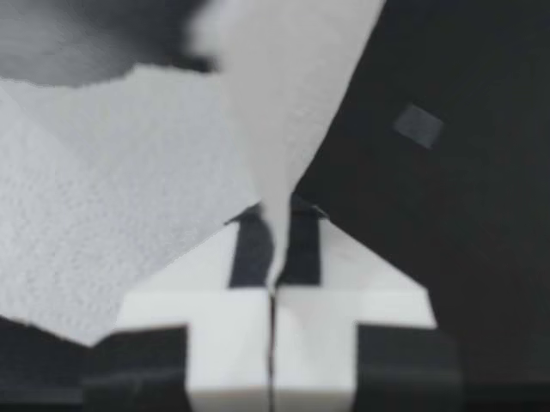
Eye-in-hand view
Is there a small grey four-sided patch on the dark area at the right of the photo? Yes, there is.
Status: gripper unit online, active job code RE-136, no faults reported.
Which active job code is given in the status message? The active job code is RE-136.
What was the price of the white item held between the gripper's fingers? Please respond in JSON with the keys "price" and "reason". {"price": null, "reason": "The price cannot be determined from the photo."}
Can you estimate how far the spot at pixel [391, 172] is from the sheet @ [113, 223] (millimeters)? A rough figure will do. Around 127 mm.
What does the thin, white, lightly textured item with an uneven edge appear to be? A paper towel or tissue
